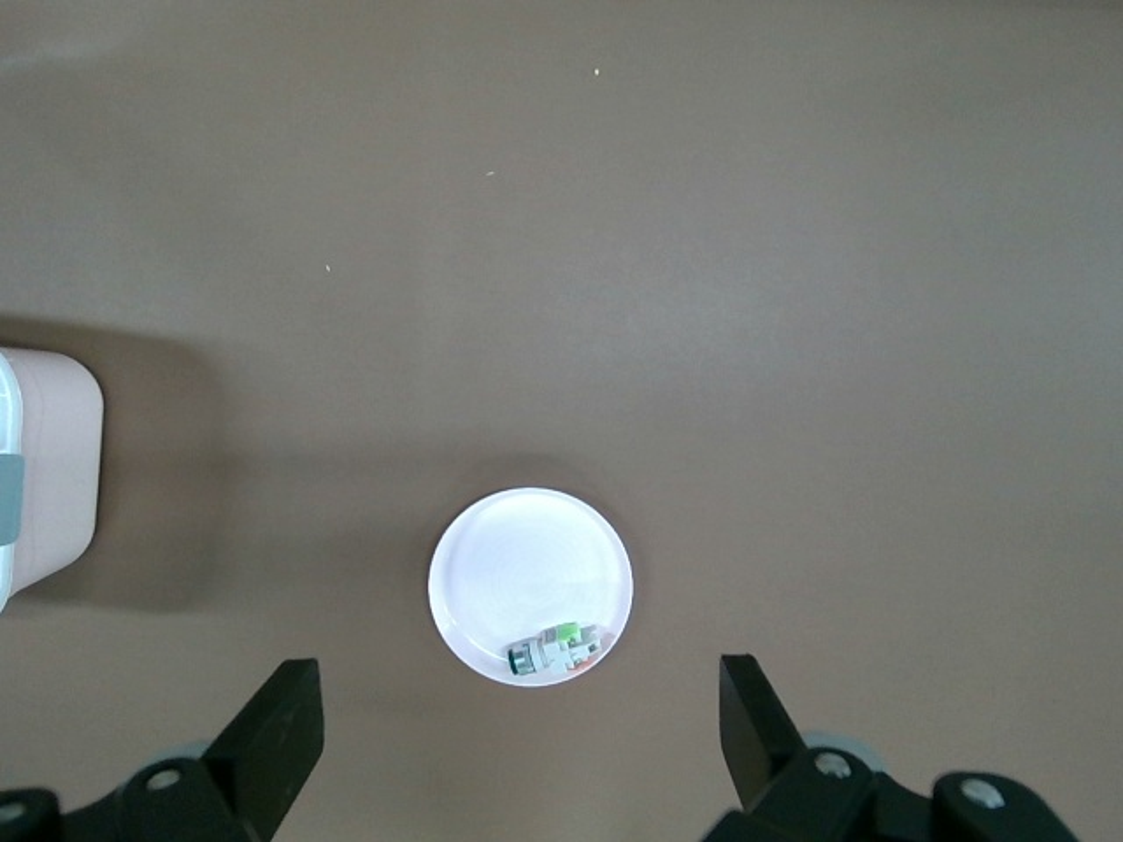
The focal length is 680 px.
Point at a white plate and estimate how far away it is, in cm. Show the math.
Position in the image: (529, 562)
Edge pixels: (429, 586), (632, 586)
Size in pixels = 632 - 429 = 203 px
True size: about 18.6 cm
Distance from the camera = focal length * true size / size in pixels = 680 * 18.6 / 203 = 62.3 cm
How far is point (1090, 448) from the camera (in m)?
0.62
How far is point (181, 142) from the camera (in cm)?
59.6
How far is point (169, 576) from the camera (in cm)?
62.6
